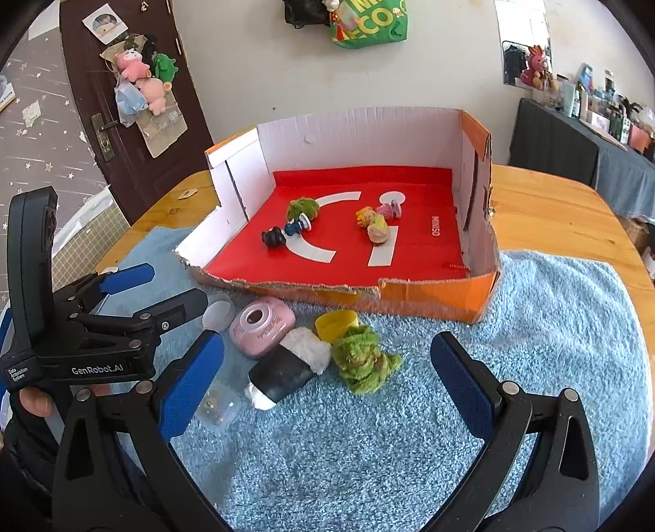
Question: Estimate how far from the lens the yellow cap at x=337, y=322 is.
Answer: 17.5 centimetres

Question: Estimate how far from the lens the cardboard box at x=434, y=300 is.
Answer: 14.5 centimetres

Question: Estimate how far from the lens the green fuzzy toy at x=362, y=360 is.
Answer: 13.4 centimetres

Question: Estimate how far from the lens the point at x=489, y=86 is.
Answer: 78.1 centimetres

